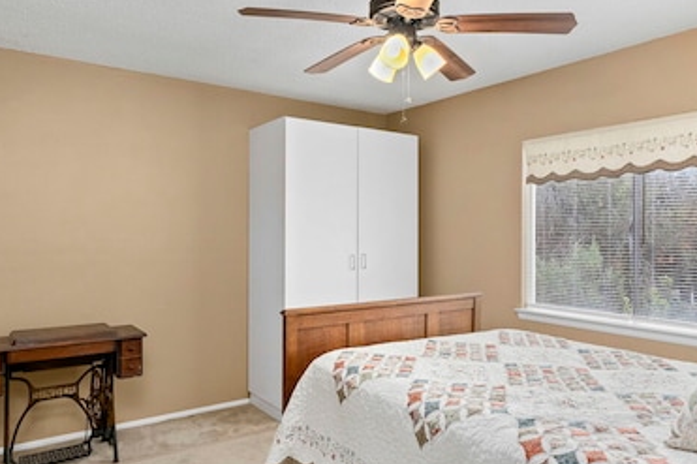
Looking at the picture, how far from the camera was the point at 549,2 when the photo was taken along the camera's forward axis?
9.23 ft

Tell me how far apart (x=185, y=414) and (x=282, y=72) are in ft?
8.46

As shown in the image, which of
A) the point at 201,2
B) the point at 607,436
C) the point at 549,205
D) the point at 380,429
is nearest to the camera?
the point at 607,436

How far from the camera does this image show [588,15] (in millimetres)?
2990

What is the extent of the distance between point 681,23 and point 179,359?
3.88m

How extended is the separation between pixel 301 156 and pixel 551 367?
2.41 metres

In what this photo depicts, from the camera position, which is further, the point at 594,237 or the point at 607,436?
the point at 594,237

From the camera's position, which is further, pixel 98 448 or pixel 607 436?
pixel 98 448

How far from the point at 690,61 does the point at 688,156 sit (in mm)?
541

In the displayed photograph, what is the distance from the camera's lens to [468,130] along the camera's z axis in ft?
15.2

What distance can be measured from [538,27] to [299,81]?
7.86ft

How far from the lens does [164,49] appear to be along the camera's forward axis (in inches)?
142

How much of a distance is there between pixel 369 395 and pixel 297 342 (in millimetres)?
658

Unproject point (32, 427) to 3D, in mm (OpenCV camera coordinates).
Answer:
(-1997, 1239, 3709)

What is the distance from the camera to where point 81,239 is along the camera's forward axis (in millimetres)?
3904

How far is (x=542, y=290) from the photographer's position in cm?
413

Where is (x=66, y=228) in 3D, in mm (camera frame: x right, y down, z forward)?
(-1860, -26, 3853)

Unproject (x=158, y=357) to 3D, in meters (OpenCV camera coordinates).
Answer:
(-1.36, 0.90, 4.17)

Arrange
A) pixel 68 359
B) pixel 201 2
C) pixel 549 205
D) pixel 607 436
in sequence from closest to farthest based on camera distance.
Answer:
pixel 607 436 → pixel 201 2 → pixel 68 359 → pixel 549 205

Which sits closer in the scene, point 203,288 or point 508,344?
point 508,344

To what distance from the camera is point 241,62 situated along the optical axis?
12.6 feet

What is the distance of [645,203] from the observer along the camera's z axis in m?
3.51

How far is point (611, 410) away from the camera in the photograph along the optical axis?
1.90m
